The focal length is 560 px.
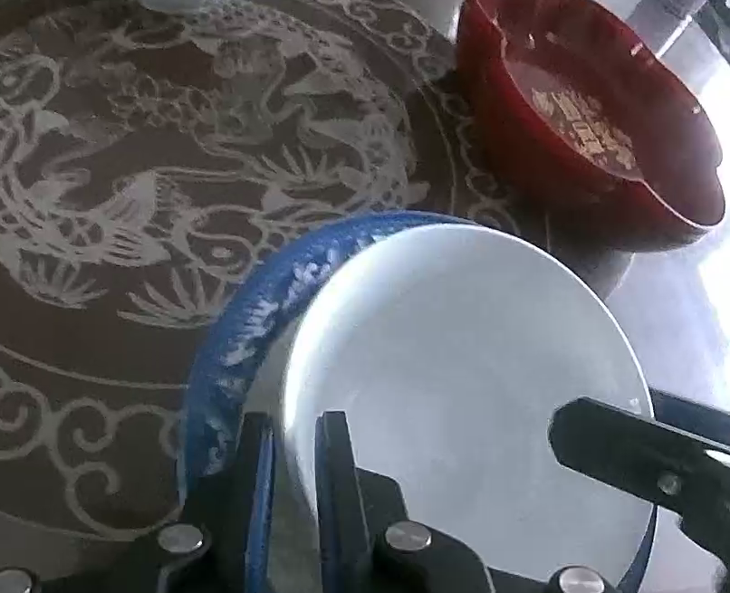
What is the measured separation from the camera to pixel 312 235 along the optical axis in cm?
15.7

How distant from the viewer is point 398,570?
7.4 cm

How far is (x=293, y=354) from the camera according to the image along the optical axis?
0.115 meters

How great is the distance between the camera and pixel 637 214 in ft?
0.756

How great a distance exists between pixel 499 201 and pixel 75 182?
0.189 metres

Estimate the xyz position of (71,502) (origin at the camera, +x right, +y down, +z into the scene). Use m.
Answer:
(-0.086, 0.063, 0.142)

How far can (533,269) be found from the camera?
6.20 inches

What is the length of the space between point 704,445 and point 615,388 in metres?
0.042

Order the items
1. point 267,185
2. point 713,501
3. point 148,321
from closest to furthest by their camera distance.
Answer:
1. point 713,501
2. point 148,321
3. point 267,185

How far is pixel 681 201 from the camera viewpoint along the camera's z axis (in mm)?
277

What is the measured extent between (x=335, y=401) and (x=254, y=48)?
19.2 centimetres

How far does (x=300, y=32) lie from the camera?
0.270 metres

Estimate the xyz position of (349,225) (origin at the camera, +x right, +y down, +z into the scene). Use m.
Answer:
(-0.004, -0.021, 0.163)

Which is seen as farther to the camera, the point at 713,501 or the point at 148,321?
the point at 148,321

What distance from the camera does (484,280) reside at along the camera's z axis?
0.519 feet

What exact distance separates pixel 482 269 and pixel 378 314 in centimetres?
3.4

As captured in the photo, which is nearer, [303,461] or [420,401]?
[303,461]

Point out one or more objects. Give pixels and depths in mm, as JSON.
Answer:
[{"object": "white plate", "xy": [455, 354], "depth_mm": 163}, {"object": "red dish", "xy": [590, 119], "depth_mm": 293}]
